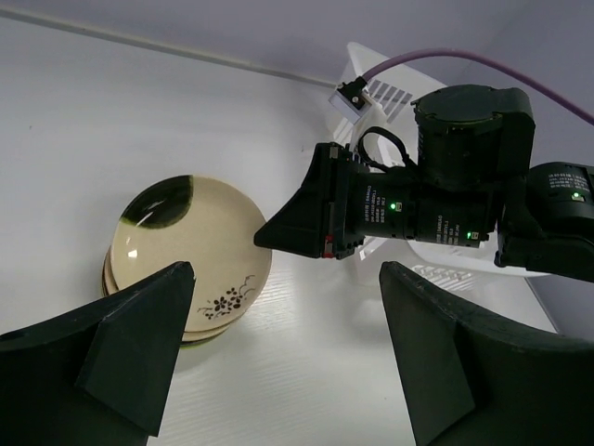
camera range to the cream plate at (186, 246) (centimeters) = 36.6
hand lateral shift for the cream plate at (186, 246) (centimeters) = left 10.8
